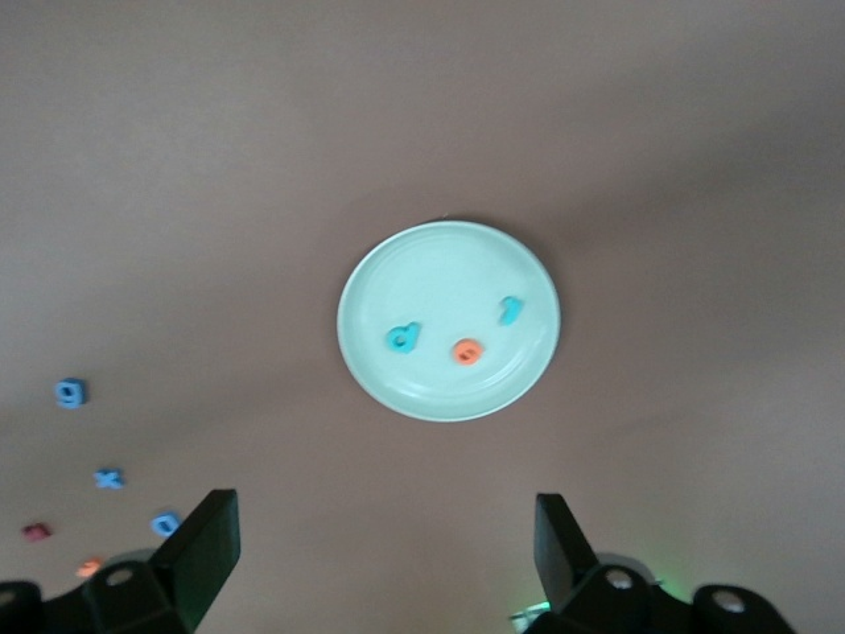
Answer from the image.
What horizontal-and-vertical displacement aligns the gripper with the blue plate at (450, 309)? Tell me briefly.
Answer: Roughly 37 mm right and 33 mm up.
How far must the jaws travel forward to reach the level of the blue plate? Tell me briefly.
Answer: About 311 mm along the axis.
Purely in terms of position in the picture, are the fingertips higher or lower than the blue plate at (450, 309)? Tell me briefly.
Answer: The fingertips are lower in the picture.
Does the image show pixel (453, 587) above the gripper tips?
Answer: No.
